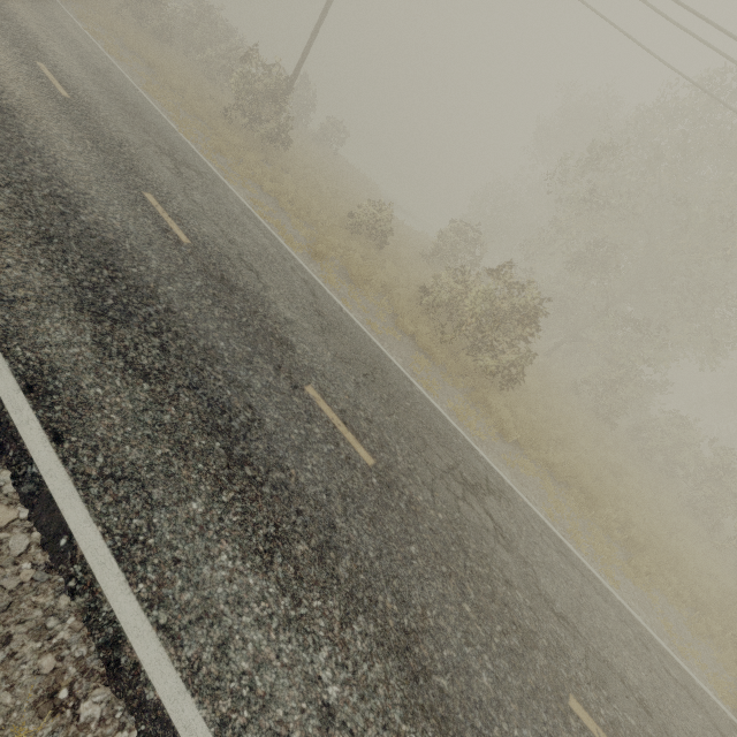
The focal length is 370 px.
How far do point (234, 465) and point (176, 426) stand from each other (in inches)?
33.6

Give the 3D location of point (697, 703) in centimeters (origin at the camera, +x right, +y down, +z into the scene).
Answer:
(599, 609, 671)

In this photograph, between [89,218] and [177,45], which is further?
[177,45]

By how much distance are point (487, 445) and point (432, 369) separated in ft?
9.07

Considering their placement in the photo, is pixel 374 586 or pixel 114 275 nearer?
pixel 374 586

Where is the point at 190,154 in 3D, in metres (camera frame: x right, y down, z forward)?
(-5.59, -6.72, 11.59)

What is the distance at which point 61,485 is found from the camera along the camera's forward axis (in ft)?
11.5

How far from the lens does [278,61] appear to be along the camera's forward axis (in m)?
17.2

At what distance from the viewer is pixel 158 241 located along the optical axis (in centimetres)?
705

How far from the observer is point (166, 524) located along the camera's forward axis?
374cm

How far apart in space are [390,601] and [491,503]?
360 cm

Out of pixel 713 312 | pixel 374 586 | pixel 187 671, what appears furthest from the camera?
pixel 713 312

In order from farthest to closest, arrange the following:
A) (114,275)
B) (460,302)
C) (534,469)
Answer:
(460,302), (534,469), (114,275)

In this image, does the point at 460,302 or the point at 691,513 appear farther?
the point at 691,513

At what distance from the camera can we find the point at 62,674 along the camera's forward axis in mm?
2777

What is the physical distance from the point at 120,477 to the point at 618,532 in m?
12.2

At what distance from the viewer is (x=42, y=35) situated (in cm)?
1125

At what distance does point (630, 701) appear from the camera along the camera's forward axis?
5.65 metres

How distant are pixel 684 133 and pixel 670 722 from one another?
62.7 feet

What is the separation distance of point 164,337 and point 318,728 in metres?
4.95

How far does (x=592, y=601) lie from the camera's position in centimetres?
703

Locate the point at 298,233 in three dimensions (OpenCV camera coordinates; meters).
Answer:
(-2.44, -4.73, 12.89)

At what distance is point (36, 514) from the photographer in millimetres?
3311
